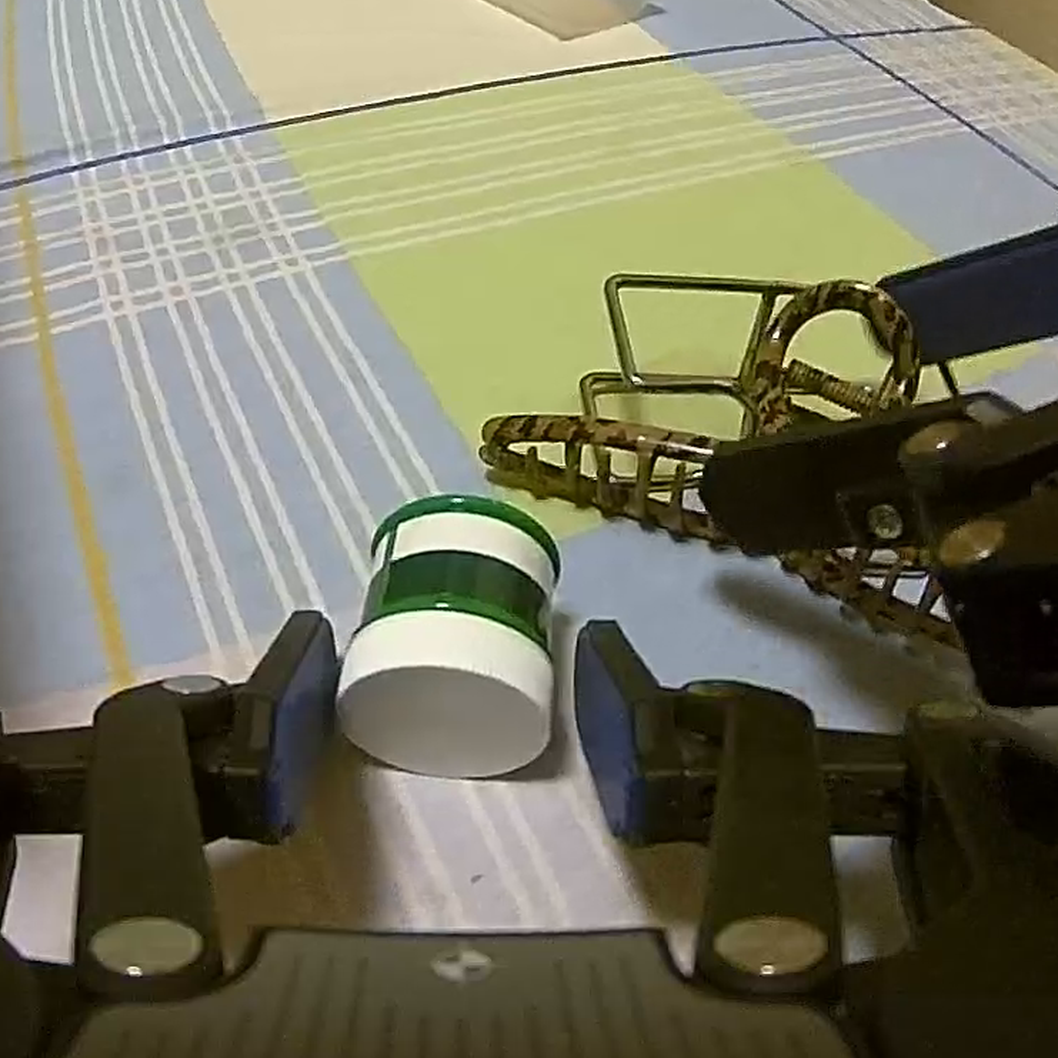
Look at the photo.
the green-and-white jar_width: 26 mm
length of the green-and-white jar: 43 mm
